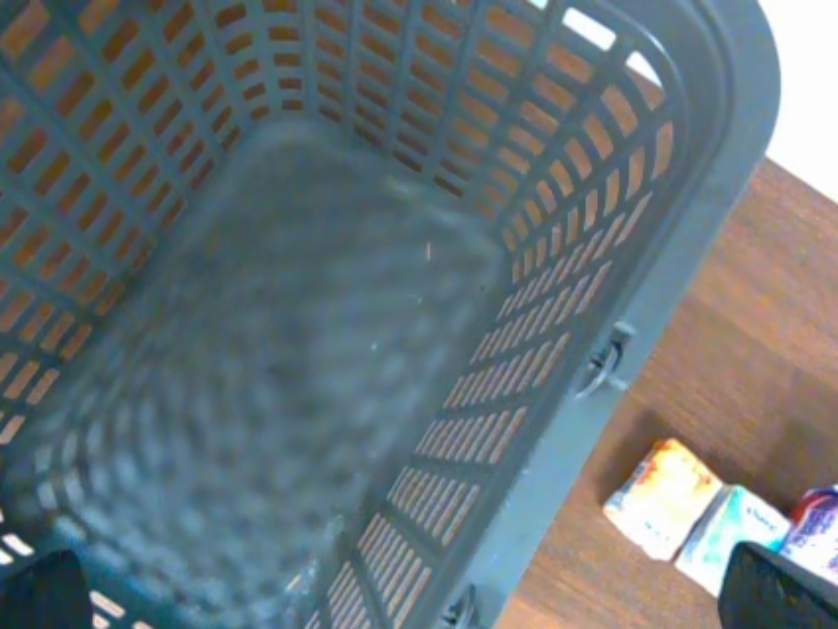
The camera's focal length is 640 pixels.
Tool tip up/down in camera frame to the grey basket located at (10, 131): Up.
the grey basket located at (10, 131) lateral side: Left.
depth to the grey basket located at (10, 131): 0.29 m.
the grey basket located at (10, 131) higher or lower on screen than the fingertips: Higher.
